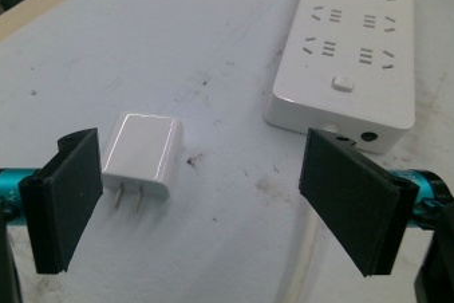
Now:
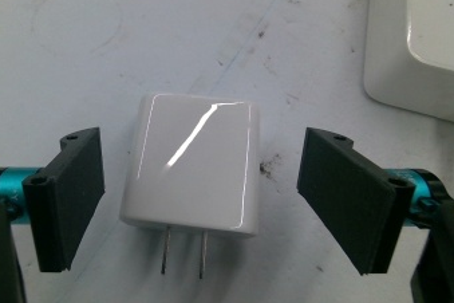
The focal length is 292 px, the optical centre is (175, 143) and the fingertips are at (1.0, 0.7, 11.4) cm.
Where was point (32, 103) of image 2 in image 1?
[59, 121]
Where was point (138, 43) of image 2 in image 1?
[127, 87]
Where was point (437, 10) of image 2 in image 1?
[296, 69]
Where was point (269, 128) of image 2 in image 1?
[199, 138]
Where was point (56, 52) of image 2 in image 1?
[78, 92]
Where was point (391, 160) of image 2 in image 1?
[274, 160]
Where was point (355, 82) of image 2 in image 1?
[260, 112]
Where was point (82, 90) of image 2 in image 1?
[89, 114]
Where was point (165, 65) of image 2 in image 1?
[141, 100]
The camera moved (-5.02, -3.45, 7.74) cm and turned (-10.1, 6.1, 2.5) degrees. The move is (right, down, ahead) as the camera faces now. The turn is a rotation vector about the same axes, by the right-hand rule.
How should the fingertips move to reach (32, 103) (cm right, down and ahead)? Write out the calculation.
Same point in image 1: (59, 121)
Lens distortion: small
Corrected for the turn = (59, 121) rotated by (10.1, -6.1, -2.5) degrees = (15, 72)
Parallax in y = 72 − 103 = -31 px
Pixels from centre = 72 − 143 = -71 px
Depth = (focal length × move down − pixels from centre × move ahead) / parallax = (292 × (-3.45) − (-71) × 7.74) / (-31) = (-1007.4 − (-549.54)) / (-31) = -457.86 / (-31) = 14.8 cm
Right of the camera = (x − centre x) × depth / focal length = (32 − 175) × 14.8 / 292 = -7.2 cm
Down from the camera = (y − centre y) × depth / focal length = (103 − 143) × 14.8 / 292 = -2.0 cm
Offset = (right, down, depth) − fingertips = (-7.2, -2.0, 14.8) − (1.0, 0.7, 11.4) = (-8.2, -2.7, 3.4) cm
Between the fingers? no
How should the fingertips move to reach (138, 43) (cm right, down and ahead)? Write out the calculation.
Same point in image 1: (127, 87)
Lens distortion: small
Corrected for the turn = (127, 87) rotated by (10.1, -6.1, -2.5) degrees = (87, 32)
Parallax in x = 87 − 138 = -51 px
Pixels from centre = 87 − 175 = -88 px
Depth = (focal length × move right − pixels from centre × move ahead) / parallax = (292 × (-5.02) − (-88) × 7.74) / (-51) = (-1465.84 − (-681.12)) / (-51) = -784.72 / (-51) = 15.4 cm
Right of the camera = (x − centre x) × depth / focal length = (138 − 175) × 15.4 / 292 = -2.0 cm
Down from the camera = (y − centre y) × depth / focal length = (43 − 143) × 15.4 / 292 = -5.3 cm
Offset = (right, down, depth) − fingertips = (-2.0, -5.3, 15.4) − (1.0, 0.7, 11.4) = (-3.0, -6.0, 4.0) cm
Between the fingers? no
